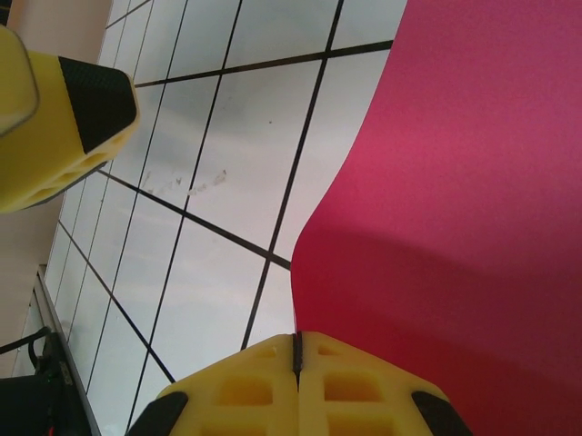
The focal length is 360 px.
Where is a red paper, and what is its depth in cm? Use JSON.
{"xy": [437, 256], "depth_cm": 11.3}
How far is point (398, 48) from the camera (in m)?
0.136
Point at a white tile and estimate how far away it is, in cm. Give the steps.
Pixel: (249, 150)
Edge pixels: (227, 228), (272, 68)
Apparent size = √((272 − 227)² + (228 − 68)²) = 166 px
Actual size ≈ 9.4 cm
Distance from the camera = focal length × actual size ÷ apparent size = 360 × 9.4 ÷ 166 = 20.4 cm
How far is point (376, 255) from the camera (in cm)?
13.0
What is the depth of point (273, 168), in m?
0.185
